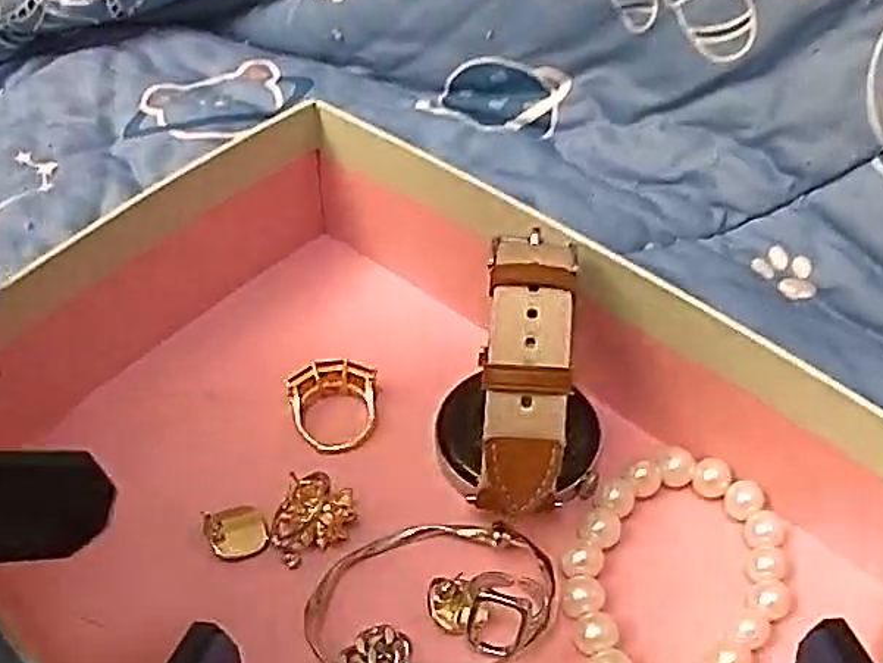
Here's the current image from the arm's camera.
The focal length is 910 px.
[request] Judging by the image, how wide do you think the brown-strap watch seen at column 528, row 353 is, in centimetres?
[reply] 1.8
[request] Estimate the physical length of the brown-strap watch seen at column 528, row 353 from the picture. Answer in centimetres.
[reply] 6.0
